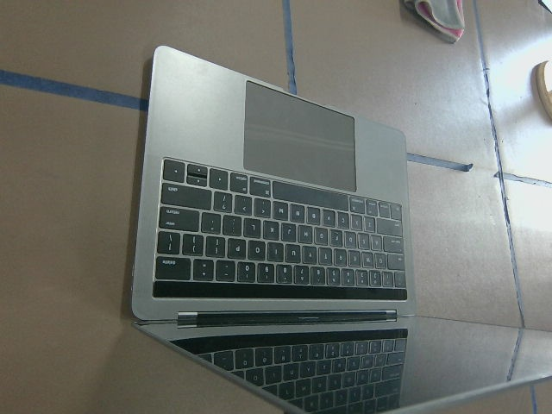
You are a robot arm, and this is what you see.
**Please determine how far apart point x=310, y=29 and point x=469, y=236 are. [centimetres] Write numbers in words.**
Thirty-four centimetres.

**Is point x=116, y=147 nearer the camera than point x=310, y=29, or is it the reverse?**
Point x=116, y=147.

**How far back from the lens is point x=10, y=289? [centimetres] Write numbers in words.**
Twenty-five centimetres.

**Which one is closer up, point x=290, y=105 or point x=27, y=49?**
Point x=27, y=49.

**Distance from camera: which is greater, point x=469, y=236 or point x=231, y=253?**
Point x=469, y=236.

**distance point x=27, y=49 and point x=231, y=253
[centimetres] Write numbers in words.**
Twenty-one centimetres.

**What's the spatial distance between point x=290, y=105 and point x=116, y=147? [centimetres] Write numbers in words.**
Seventeen centimetres.

